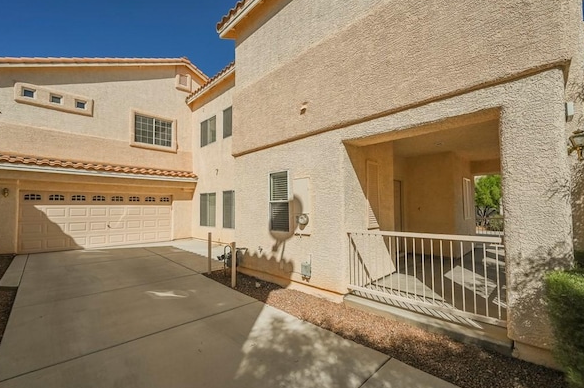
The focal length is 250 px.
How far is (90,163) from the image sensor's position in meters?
11.4

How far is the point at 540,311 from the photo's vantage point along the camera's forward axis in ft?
9.51

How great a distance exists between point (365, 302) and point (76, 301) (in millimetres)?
5791

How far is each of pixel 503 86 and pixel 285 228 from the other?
4494 millimetres

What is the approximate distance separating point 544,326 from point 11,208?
15.0m

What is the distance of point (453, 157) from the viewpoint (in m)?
7.81

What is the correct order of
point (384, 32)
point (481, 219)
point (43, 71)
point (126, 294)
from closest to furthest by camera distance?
point (384, 32)
point (126, 294)
point (43, 71)
point (481, 219)

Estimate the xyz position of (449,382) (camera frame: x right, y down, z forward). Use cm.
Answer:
(174, 210, 277)

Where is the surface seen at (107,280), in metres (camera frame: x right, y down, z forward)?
(-4.84, 2.27, 6.47)

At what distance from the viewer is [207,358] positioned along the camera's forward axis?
3197 millimetres

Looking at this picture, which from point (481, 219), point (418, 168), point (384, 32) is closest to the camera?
point (384, 32)

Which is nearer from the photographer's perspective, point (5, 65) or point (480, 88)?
point (480, 88)

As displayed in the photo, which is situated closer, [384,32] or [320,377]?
[320,377]

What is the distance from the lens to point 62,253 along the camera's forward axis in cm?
993

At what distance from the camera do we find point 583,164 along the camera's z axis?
14.2ft

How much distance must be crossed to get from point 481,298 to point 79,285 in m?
8.91

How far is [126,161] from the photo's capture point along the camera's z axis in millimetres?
12566

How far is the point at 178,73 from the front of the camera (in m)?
14.5

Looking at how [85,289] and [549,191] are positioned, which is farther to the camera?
[85,289]

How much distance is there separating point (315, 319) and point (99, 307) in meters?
4.15

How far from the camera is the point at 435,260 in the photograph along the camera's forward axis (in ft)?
24.5

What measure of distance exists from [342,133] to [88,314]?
5786 millimetres

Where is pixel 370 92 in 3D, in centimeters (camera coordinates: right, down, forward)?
(140, -181, 459)
